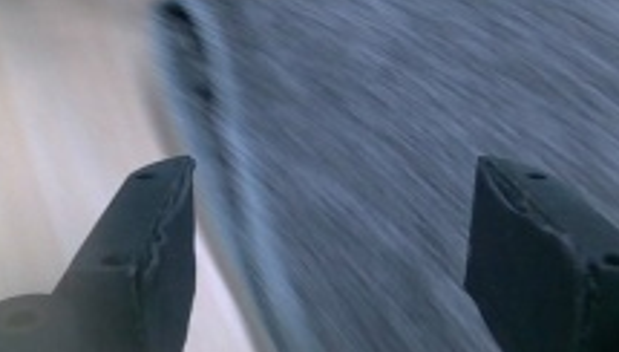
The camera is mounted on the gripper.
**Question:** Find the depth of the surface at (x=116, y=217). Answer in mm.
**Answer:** Somewhere near 83 mm.

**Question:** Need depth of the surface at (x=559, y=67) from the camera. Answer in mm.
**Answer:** Maybe 183 mm.

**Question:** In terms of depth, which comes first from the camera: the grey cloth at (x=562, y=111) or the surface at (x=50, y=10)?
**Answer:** The nearer one is the grey cloth at (x=562, y=111).

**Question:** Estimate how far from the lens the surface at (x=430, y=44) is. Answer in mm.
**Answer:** Close to 189 mm.

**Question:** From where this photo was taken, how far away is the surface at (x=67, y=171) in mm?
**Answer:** Its depth is about 167 mm.

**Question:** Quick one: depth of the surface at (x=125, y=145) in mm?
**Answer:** 171 mm from the camera.

